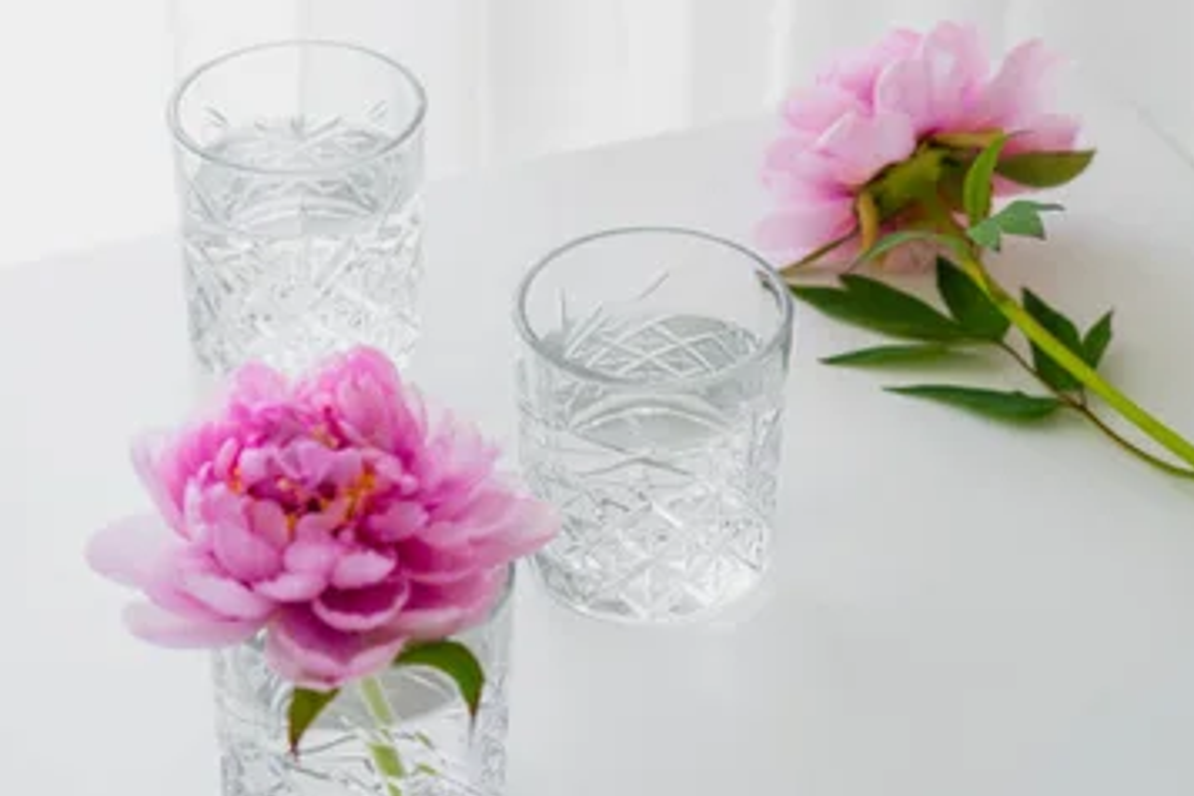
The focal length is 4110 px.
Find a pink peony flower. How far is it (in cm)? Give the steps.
Position in the image: (319, 523)
Edges: (91, 543), (546, 506)
Apparent size = sqrt((546 - 91)^2 + (543 - 506)^2) = 457 px
Real size: about 12.2 cm
Distance from the camera = focal length * real size / apparent size = 4110 * 12.2 / 457 = 109.7 cm
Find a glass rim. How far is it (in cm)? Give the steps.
Position in the image: (657, 232)
Edges: (513, 302), (790, 302)
Apparent size = 790 - 513 = 277 px
Real size: about 8.5 cm
Distance from the camera = focal length * real size / apparent size = 4110 * 8.5 / 277 = 126.1 cm
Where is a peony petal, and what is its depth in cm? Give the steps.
Position in the image: (326, 650)
Edges: (265, 643), (392, 660)
Apparent size = sqrt((392 - 265)^2 + (660 - 643)^2) = 128 px
Real size: about 3.4 cm
Distance from the camera = focal length * real size / apparent size = 4110 * 3.4 / 128 = 109.2 cm
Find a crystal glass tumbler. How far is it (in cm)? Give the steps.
Position in the image: (653, 419)
Edges: (650, 229), (657, 620)
Apparent size = sqrt((657 - 650)^2 + (620 - 229)^2) = 391 px
Real size: about 12.0 cm
Distance from the camera = focal length * real size / apparent size = 4110 * 12.0 / 391 = 126.1 cm
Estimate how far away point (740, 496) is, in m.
1.26
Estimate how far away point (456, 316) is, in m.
1.40
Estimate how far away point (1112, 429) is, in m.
1.35
